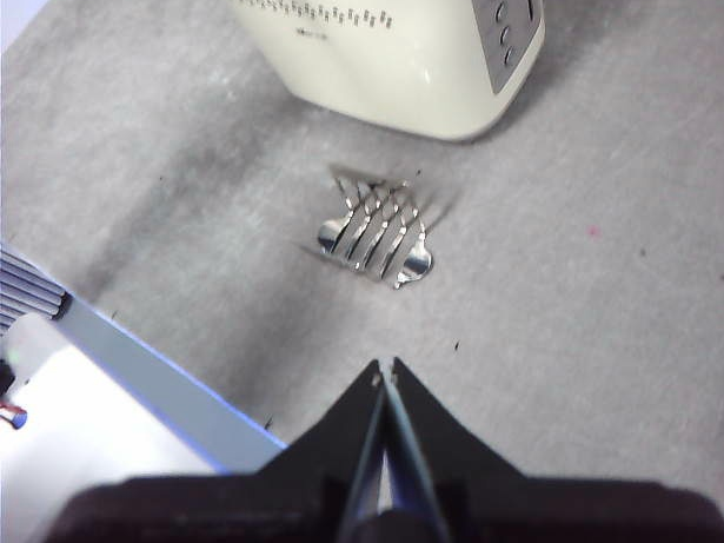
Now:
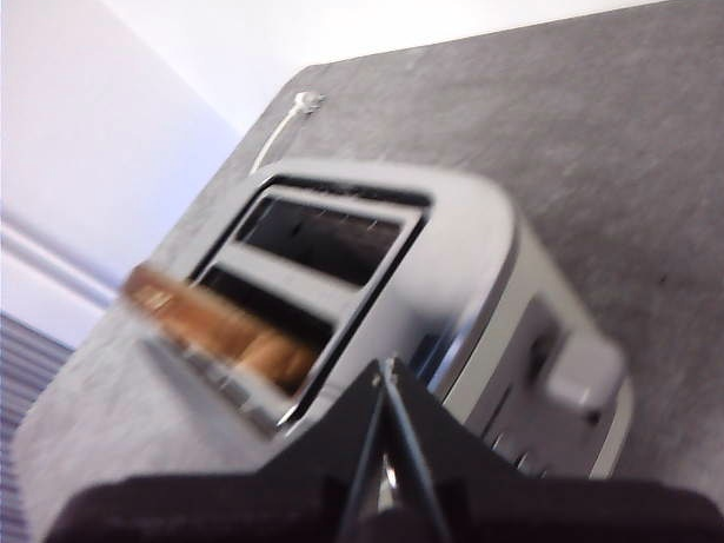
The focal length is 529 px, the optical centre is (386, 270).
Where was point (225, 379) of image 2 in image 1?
out of view
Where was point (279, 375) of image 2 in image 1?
out of view
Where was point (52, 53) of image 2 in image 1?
out of view
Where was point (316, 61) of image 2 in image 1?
out of view
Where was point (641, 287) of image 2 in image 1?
out of view
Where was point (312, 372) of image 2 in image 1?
out of view
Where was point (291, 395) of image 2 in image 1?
out of view
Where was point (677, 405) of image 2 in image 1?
[563, 45]
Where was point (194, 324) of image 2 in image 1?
out of view
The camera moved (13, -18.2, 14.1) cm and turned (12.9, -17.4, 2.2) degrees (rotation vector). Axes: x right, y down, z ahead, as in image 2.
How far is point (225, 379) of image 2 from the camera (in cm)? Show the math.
Same point in image 1: out of view, so can't triangulate
Depth by eye: about 24.9 cm
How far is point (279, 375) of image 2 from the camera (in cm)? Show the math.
Same point in image 1: out of view, so can't triangulate
Depth by eye: about 22.9 cm
